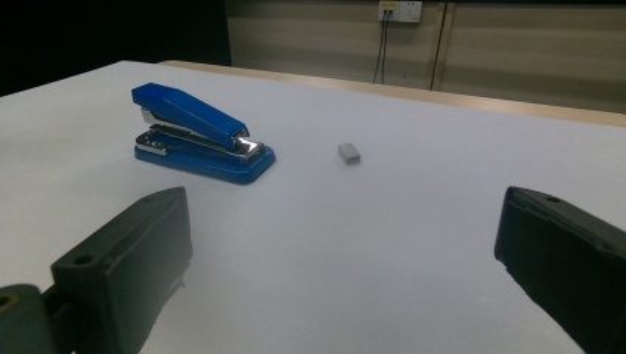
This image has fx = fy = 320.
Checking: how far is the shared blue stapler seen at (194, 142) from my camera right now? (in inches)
11.0 in

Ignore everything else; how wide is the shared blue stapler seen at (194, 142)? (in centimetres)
5.8 cm

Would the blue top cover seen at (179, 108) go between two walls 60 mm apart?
Yes

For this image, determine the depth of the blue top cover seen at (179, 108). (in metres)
0.268 m

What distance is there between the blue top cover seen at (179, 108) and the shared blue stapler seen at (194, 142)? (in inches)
1.2 in

